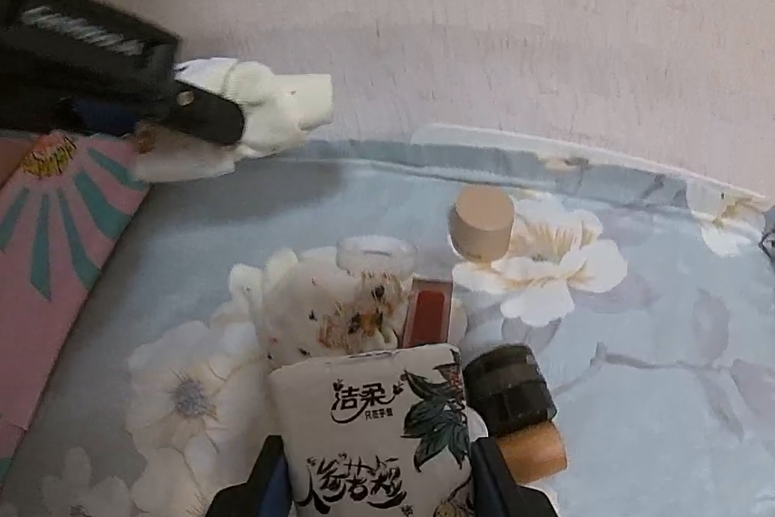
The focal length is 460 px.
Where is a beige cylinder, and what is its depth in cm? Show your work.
Location: (481, 223)
Edges: (448, 219), (512, 228)
Apparent size = √((512 − 448)² + (228 − 219)²) = 65 px
True size ≈ 3.6 cm
Depth = focal length × true size / apparent size = 460 × 3.6 / 65 = 25.5 cm
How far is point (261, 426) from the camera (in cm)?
21.8
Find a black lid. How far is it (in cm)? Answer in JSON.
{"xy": [509, 391], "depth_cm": 18.0}
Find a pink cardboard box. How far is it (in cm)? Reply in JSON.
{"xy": [4, 301], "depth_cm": 19.0}
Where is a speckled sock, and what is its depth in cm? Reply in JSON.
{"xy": [334, 309], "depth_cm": 20.7}
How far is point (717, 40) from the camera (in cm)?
15.8
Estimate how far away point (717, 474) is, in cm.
17.9
